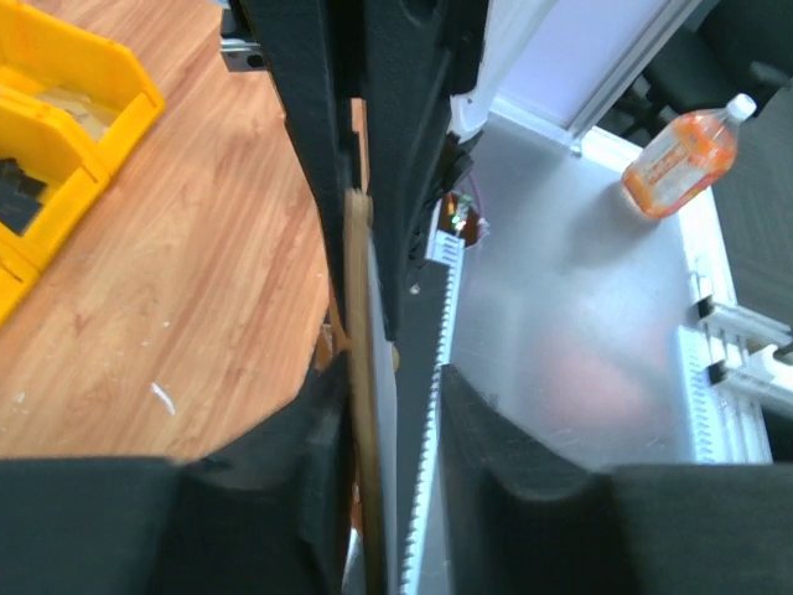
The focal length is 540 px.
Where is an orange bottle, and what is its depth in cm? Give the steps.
Pixel: (685, 160)
Endpoints: (670, 124), (716, 179)
Size in pixels = √((716 - 670)² + (179 - 124)²) = 72 px
Actual size ≈ 10.2 cm
Distance = focal length × actual size / size in pixels = 540 × 10.2 / 72 = 76.5 cm
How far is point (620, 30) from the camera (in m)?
0.750
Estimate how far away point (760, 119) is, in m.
3.326
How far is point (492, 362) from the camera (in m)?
0.605
